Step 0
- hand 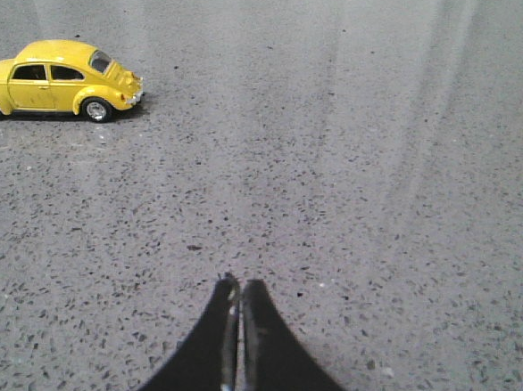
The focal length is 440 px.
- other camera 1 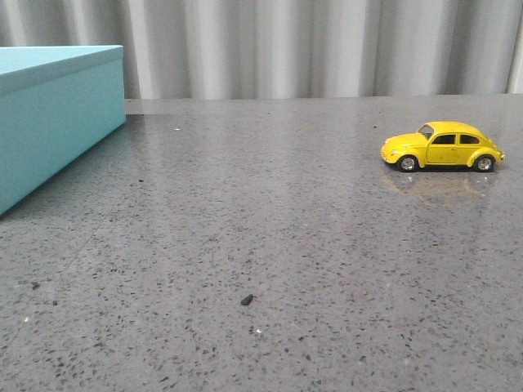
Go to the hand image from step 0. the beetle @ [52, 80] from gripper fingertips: 8.5 inches.
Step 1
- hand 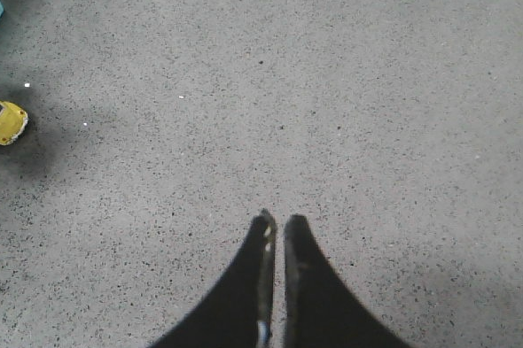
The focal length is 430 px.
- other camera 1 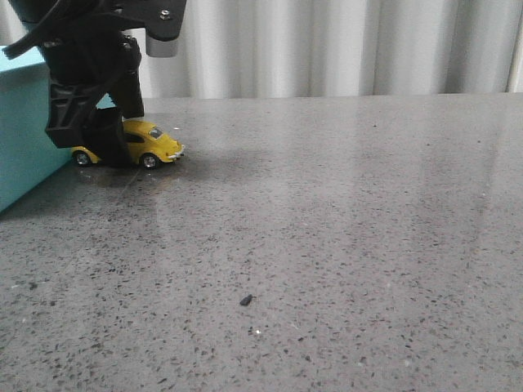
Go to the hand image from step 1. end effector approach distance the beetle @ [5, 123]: 12.5 inches.
